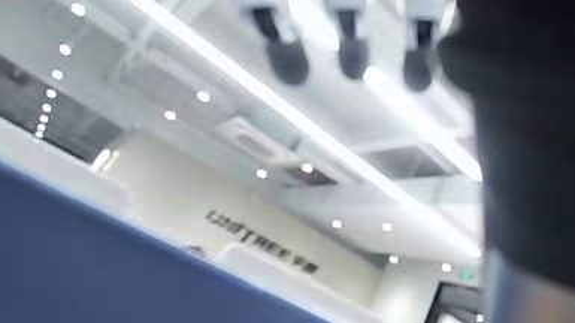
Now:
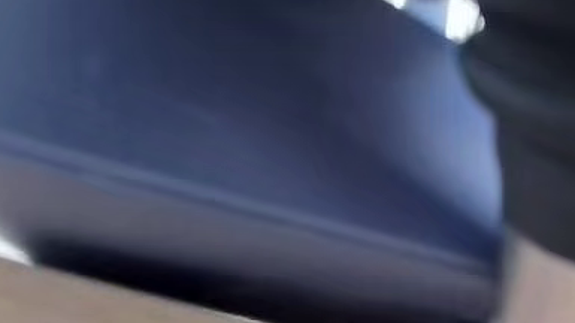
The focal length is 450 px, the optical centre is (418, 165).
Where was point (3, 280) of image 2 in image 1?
out of view
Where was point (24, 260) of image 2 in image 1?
out of view
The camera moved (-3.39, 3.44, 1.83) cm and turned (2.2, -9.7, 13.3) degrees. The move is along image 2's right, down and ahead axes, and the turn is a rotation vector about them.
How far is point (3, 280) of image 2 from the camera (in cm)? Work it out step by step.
Same point in image 1: out of view, so can't triangulate
Depth by eye ≈ 7.5 cm
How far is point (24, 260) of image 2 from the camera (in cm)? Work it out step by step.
Same point in image 1: out of view, so can't triangulate
Depth by eye ≈ 7.2 cm
